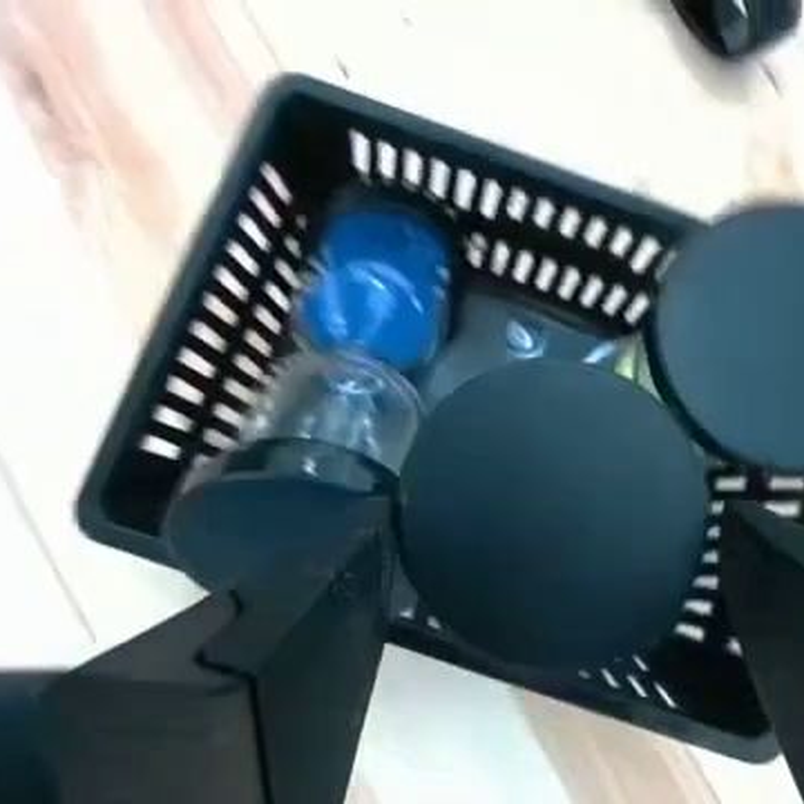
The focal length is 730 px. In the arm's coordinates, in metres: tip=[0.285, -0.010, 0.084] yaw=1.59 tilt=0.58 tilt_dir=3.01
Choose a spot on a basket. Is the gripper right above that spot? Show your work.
Basket: at (566, 237)
Spot straight below the gripper: (560, 527)
Error right in the picture ≈ 0.014 m
Error up in the picture ≈ 0.076 m
Picture right, in the arm's axes = (cos(yaw), sin(yaw)) = (cos(1.59), sin(1.59)) = (-0.019, 1.000)
Picture up, in the arm's axes = (-sin(yaw), cos(yaw)) = (-1.000, -0.019)
Move = error right × picture right + error up × picture up = 0.014 × (-0.019, 1.000) + 0.076 × (-1.000, -0.019) = (-0.076, 0.013) m
Target = tip + move = (0.285, -0.010) + (-0.076, 0.013) = (0.209, 0.003) m
Length of the move = √((-0.076)² + 0.013²) = 0.077 m
Lined up (within 0.02 m)? 0.077 ≥ 0.02, so no
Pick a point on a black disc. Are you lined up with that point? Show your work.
Black disc: at (550, 476)
Spot straight below the gripper: (560, 527)
Error right in the picture ≈ -0.003 m
Error up in the picture ≈ 0.007 m
Picture right, in the arm's axes = (cos(yaw), sin(yaw)) = (cos(1.59), sin(1.59)) = (-0.019, 1.000)
Picture up, in the arm's axes = (-sin(yaw), cos(yaw)) = (-1.000, -0.019)
Move = error right × picture right + error up × picture up = -0.003 × (-0.019, 1.000) + 0.007 × (-1.000, -0.019) = (-0.007, -0.003) m
Target = tip + move = (0.285, -0.010) + (-0.007, -0.003) = (0.278, -0.013) m
Length of the move = √((-0.007)² + (-0.003)²) = 0.008 m
Lined up (within 0.02 m)? 0.008 < 0.02, so yes
